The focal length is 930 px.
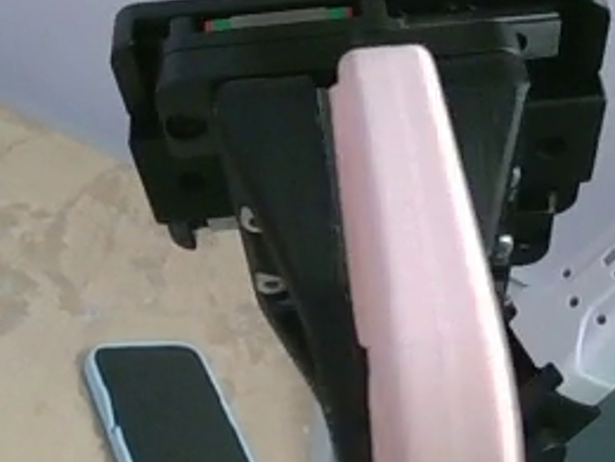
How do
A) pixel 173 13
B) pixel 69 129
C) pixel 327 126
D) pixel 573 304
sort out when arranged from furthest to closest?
pixel 69 129, pixel 573 304, pixel 173 13, pixel 327 126

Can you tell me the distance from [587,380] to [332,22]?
1.114ft

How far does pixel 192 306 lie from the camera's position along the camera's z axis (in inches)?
25.04

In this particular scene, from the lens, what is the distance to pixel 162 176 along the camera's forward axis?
20.8 cm

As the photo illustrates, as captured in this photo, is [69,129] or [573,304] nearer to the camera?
[573,304]

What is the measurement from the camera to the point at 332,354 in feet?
0.521

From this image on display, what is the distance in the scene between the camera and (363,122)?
10.9cm

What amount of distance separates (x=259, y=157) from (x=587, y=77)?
3.00 inches

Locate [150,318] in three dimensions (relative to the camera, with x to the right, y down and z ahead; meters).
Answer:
(-0.100, 0.058, 0.607)

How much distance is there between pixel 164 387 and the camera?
1.796ft

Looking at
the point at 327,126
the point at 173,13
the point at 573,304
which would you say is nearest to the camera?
the point at 327,126

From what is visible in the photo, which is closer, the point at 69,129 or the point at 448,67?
the point at 448,67

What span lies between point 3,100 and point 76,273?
0.778ft

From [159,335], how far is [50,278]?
0.075 m

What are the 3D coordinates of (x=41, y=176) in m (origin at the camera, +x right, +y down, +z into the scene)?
(-0.184, -0.036, 0.672)

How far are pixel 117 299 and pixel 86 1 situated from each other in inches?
10.15

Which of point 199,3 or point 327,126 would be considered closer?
point 327,126

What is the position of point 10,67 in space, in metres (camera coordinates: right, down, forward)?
(-0.232, -0.126, 0.772)

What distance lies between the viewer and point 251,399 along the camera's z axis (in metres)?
0.590

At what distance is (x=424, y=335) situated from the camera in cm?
8.3

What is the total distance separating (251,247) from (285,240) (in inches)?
1.47

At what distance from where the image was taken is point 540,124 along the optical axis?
7.93 inches

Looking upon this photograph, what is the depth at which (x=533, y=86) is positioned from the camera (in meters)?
0.199
